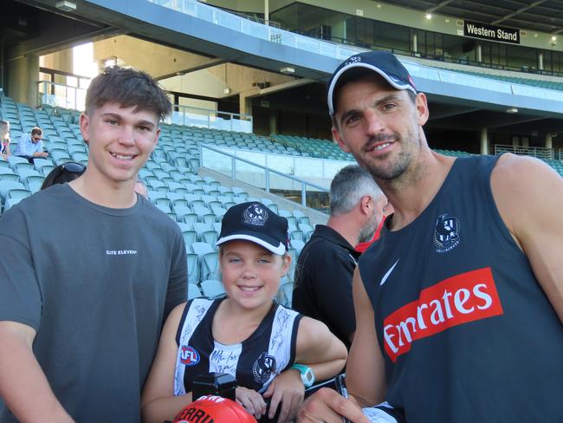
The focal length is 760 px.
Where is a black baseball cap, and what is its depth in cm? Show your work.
Location: (372, 65)
Edge pixels: (328, 81), (405, 68)
Size in the image = sqrt((405 - 328)^2 + (81 - 68)^2) = 78 px
Physical size: about 18.5 cm
Depth = focal length * physical size / size in the image = 760 * 18.5 / 78 = 180.3 cm
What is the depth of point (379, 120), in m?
1.78
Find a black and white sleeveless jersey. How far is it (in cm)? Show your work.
Location: (237, 355)
Edge pixels: (177, 350), (294, 344)
Size in the image = sqrt((294 - 177)^2 + (350 - 344)^2) = 117 px
Physical size: about 31.8 cm
Depth = focal length * physical size / size in the image = 760 * 31.8 / 117 = 206.6 cm
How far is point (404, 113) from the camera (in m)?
1.80
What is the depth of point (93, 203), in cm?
195.9
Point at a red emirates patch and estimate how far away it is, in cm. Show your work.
Location: (442, 309)
Edge pixels: (384, 339), (494, 283)
Size in the image = sqrt((494 - 384)^2 + (339 - 283)^2) = 123 px
Physical size: about 26.4 cm
Depth = focal length * physical size / size in the image = 760 * 26.4 / 123 = 163.1 cm
